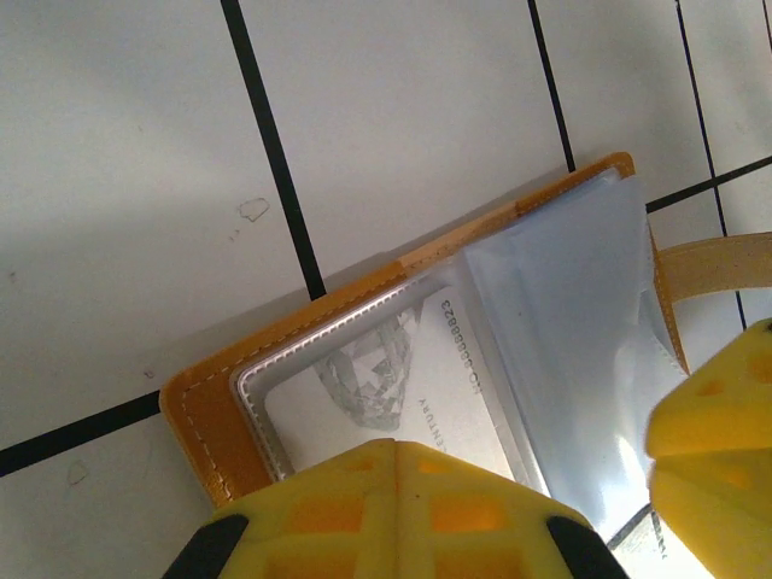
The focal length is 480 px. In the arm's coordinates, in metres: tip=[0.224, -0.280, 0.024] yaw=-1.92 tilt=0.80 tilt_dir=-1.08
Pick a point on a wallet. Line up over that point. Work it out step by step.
Wallet: pixel (513, 346)
Where the gripper would land: (352, 451)
Error right in the image: about 0.043 m
Error up in the image: about 0.022 m
Image right, in the arm's axes = (cos(yaw), sin(yaw)) = (cos(-1.92), sin(-1.92)) = (-0.342, -0.940)
Image up, in the arm's axes = (-sin(yaw), cos(yaw)) = (0.940, -0.342)
Move = error right * image right + error up * image up = 0.043 * (-0.342, -0.940) + 0.022 * (0.940, -0.342) = (0.006, -0.048) m
New position = tip + move = (0.224, -0.280) + (0.006, -0.048) = (0.230, -0.328) m
Length of the move = sqrt(0.006^2 + (-0.048)^2) = 0.048 m
Already lined up (within 0.02 m)? 0.048 >= 0.02, so no
